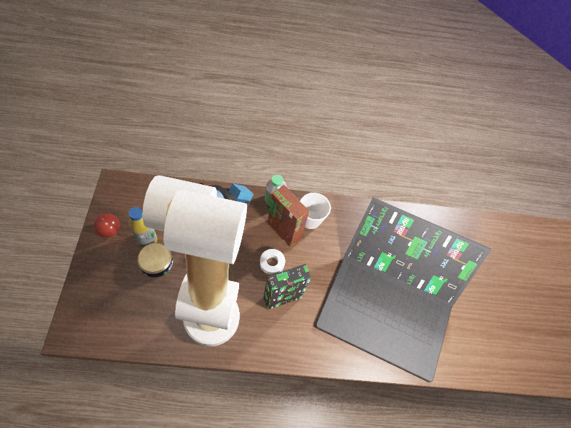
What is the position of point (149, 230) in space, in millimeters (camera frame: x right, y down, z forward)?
(-337, 40, 1036)

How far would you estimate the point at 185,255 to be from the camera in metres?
0.73

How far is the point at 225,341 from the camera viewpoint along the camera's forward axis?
100.5 centimetres

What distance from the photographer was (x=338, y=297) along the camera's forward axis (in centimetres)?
108.0

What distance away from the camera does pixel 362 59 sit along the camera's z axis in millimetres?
2572

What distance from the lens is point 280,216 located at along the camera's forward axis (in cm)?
107.4

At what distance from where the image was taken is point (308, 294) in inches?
42.86

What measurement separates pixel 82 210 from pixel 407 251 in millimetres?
1500

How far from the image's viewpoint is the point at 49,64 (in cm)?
229.6

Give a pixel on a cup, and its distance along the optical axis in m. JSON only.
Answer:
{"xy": [316, 209], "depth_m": 1.192}

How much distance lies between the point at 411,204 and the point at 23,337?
1538mm

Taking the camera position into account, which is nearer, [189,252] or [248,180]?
[189,252]

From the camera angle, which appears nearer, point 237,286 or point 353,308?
point 237,286

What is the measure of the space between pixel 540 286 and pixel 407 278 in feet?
1.30

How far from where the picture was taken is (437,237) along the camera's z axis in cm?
104.1

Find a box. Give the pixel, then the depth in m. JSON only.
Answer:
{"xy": [287, 215], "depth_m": 1.036}

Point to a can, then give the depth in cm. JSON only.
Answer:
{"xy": [155, 260], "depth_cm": 105.4}

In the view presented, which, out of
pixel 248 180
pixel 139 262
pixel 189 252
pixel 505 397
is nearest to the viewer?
pixel 189 252

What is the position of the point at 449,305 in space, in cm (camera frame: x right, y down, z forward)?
(43.2, 24.2, 110.2)

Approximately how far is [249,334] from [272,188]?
1.246 feet
